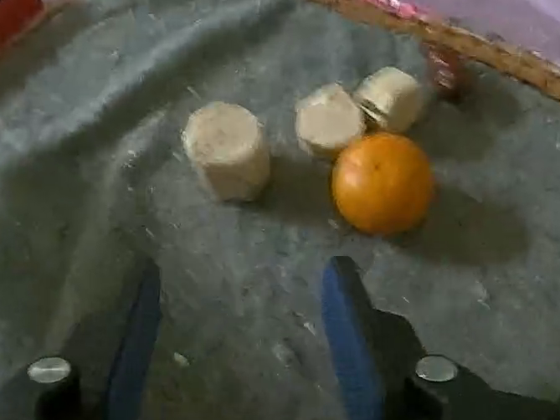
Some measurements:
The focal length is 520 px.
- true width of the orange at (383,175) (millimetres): 34
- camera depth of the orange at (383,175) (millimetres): 158
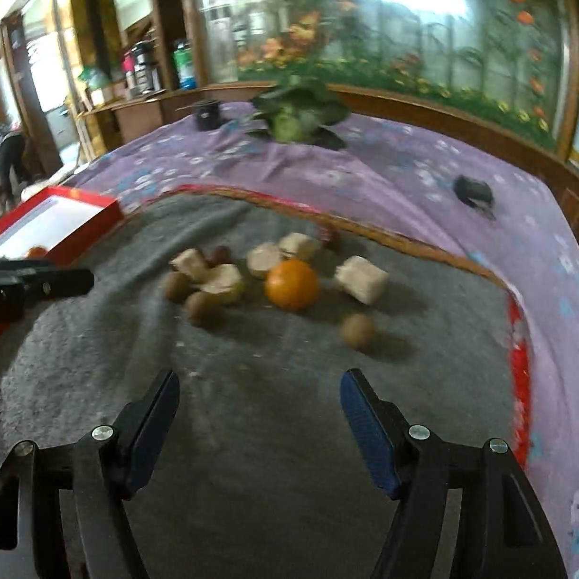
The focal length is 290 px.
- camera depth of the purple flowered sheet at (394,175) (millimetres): 339
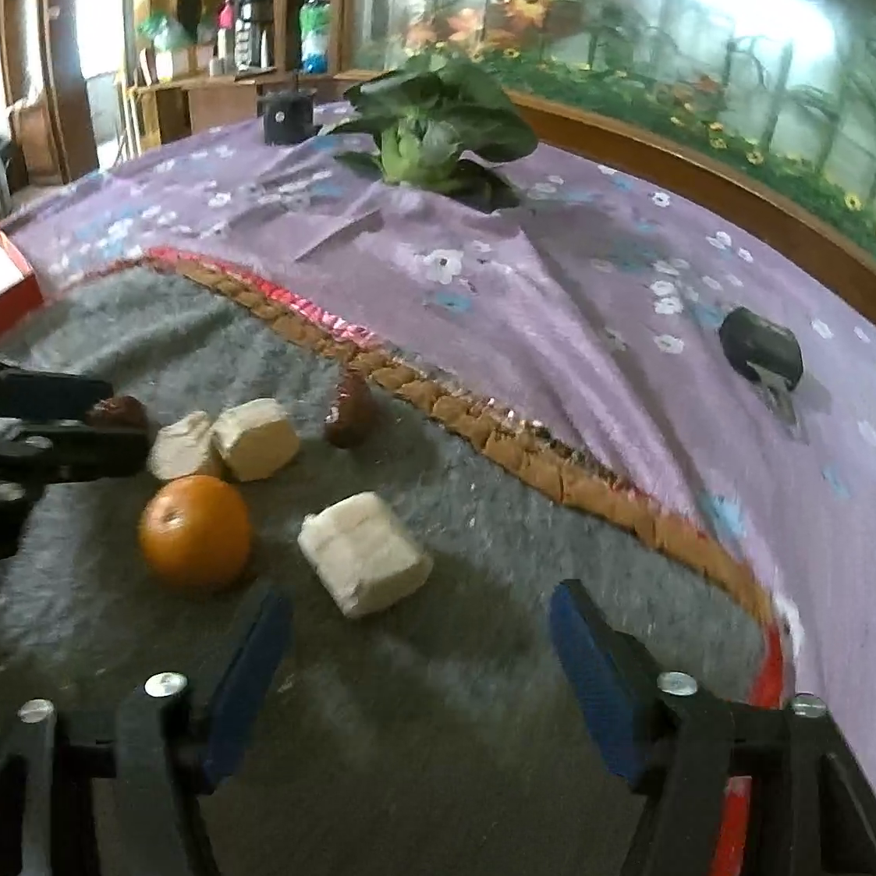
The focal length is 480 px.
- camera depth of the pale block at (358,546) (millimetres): 121
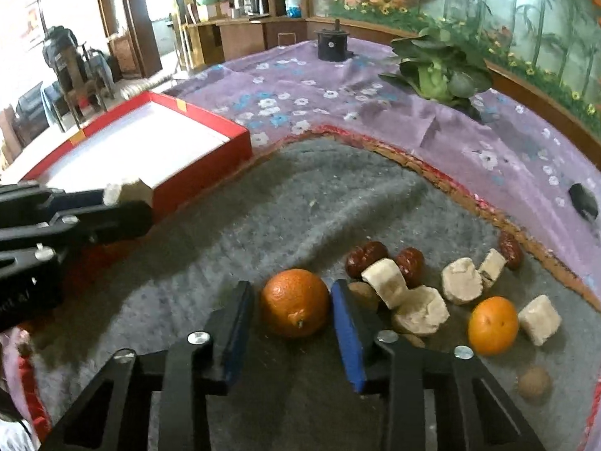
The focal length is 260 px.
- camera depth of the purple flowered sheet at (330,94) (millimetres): 311
